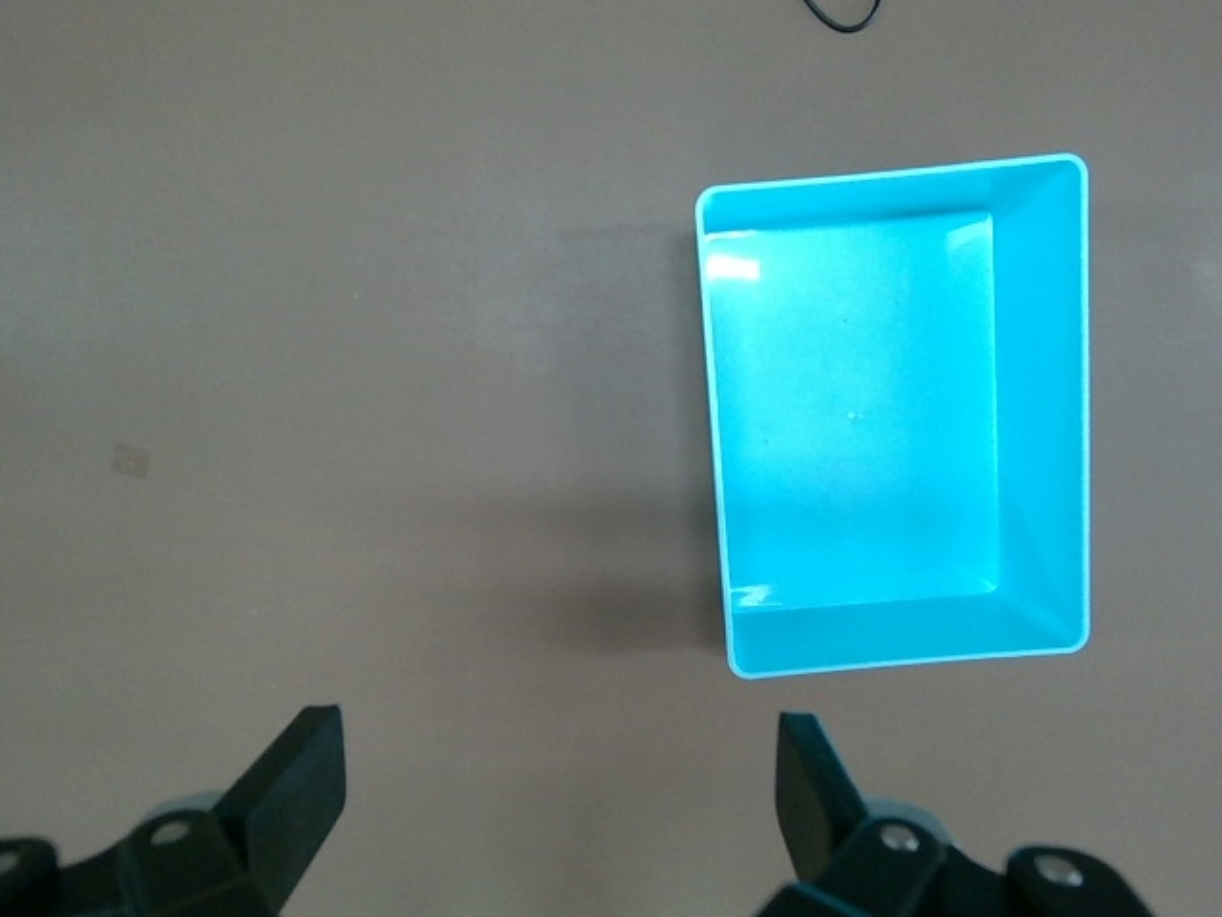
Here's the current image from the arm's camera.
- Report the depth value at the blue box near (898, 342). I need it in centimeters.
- About 56.1 cm.
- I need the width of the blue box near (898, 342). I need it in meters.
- About 0.251 m.
